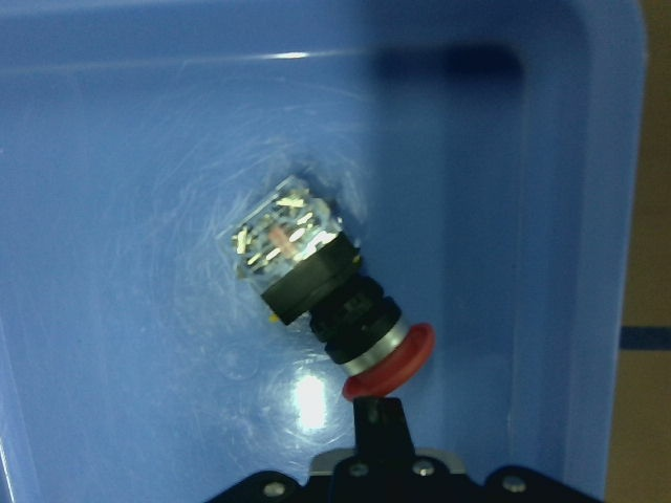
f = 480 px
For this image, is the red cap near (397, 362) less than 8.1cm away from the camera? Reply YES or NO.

NO

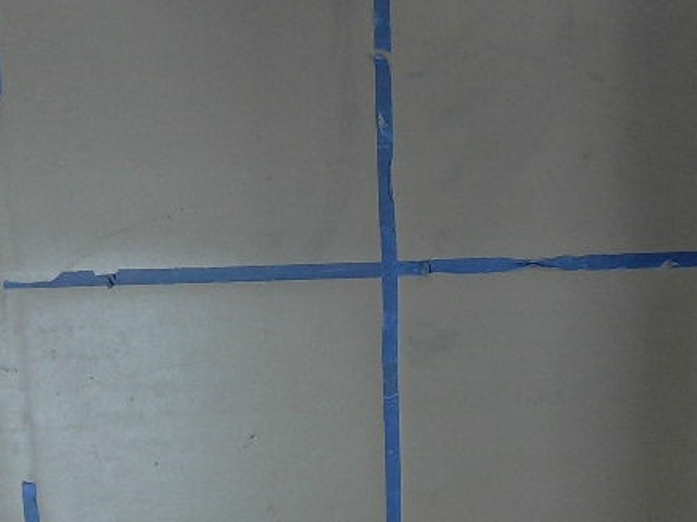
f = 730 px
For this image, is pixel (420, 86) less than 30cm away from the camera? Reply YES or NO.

NO

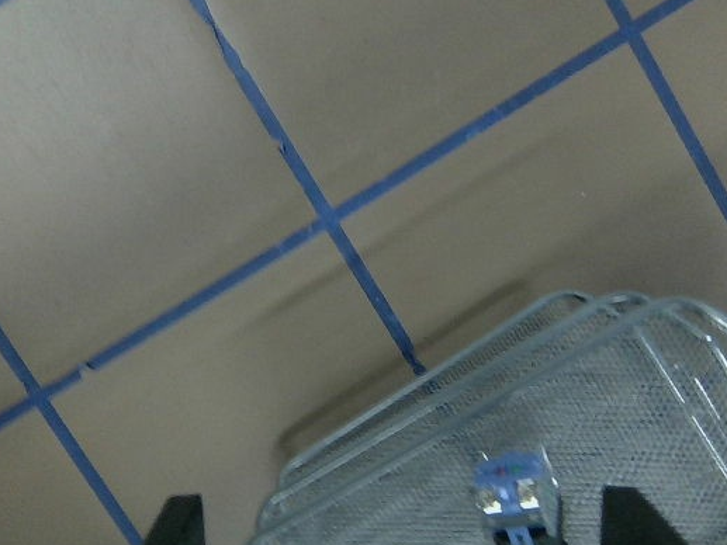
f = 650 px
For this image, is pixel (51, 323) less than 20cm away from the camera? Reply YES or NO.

NO

